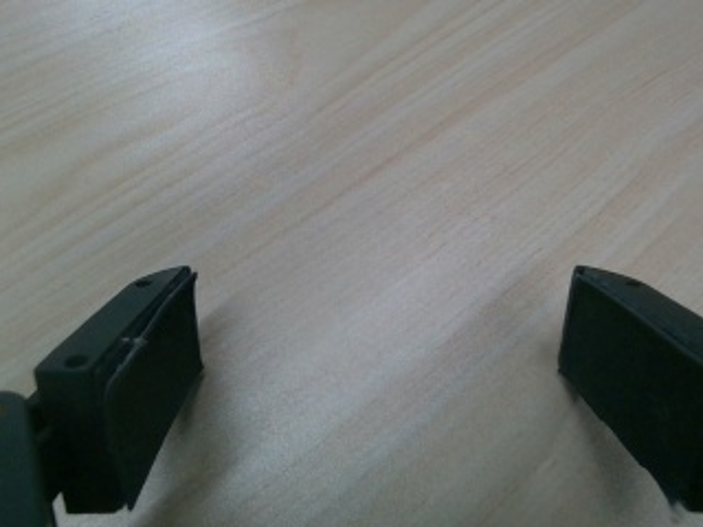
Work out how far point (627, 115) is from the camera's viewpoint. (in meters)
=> The depth of point (627, 115) is 0.157 m.
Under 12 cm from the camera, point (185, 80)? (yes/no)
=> No
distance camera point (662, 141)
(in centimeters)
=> The camera is separated from point (662, 141) by 15.3 cm.
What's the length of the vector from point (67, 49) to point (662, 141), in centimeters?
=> The actual distance between point (67, 49) and point (662, 141) is close to 19.8 cm.
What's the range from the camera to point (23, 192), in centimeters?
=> Seen from the camera, point (23, 192) lies at a depth of 13.3 cm.
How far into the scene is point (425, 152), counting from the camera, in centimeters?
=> Measured from the camera, point (425, 152) is 14.6 cm away.
